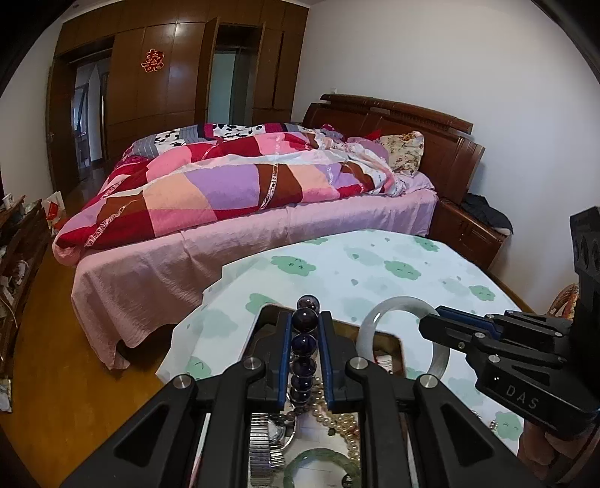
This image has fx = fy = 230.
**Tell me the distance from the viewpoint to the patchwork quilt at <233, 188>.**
About 714 mm

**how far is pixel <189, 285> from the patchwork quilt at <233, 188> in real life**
About 343 mm

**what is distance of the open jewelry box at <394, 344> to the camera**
About 216 mm

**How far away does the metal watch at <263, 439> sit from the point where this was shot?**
About 131 mm

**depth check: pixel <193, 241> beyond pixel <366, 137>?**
No

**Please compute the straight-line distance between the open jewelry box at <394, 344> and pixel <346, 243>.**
About 227 mm

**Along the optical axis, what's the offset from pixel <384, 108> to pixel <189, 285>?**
About -985 mm

